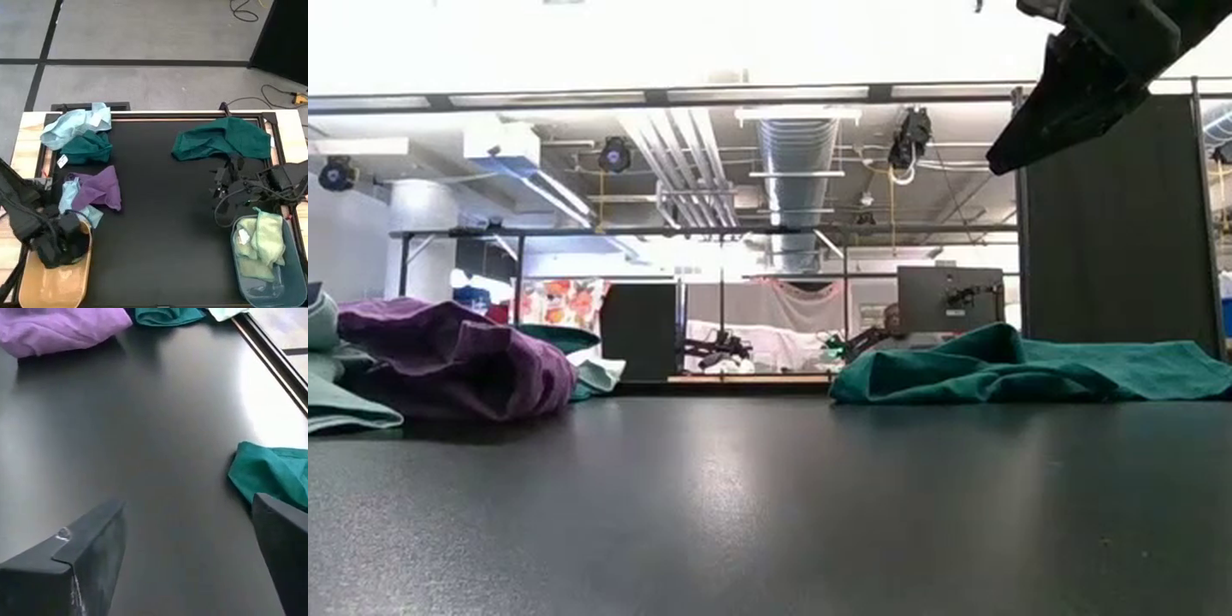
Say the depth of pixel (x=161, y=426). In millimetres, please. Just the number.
349
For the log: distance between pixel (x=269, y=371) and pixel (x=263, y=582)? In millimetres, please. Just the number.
338
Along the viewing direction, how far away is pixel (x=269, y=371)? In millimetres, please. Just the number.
452
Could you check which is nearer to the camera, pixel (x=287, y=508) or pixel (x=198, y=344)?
pixel (x=287, y=508)
